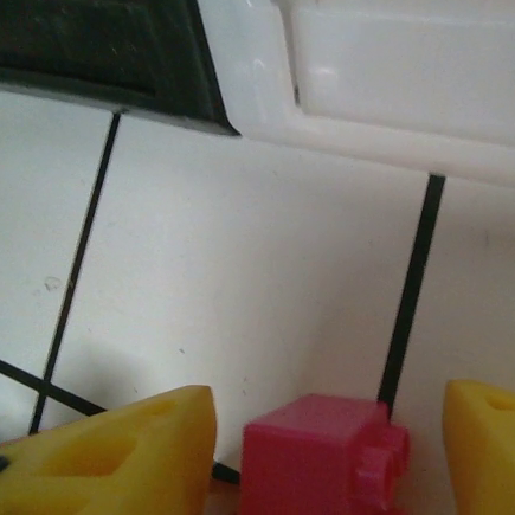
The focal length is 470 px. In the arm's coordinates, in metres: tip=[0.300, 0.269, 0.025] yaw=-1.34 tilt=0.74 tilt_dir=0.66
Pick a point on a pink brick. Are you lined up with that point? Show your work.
Pink brick: pixel (317, 456)
Going straight down, the gripper lands at: (327, 408)
Error right in the image ≈ 0.005 m (measured in the arm's xy plane; from this camera angle, the point appears left of the landing spot)
Error up in the image ≈ -0.004 m
Image right, in the arm's axes = (cos(yaw), sin(yaw)) = (cos(-1.34), sin(-1.34)) = (0.229, -0.973)
Image up, in the arm's axes = (-sin(yaw), cos(yaw)) = (0.973, 0.229)
Move = error right × image right + error up × image up = 0.005 × (0.229, -0.973) + (-0.004) × (0.973, 0.229) = (-0.003, -0.006) m
Goal = tip + move = (0.300, 0.269) + (-0.003, -0.006) = (0.297, 0.263) m
Distance to move = √((-0.003)² + (-0.006)²) = 0.007 m
Lined up (within 0.02 m)? 0.007 < 0.02, so yes
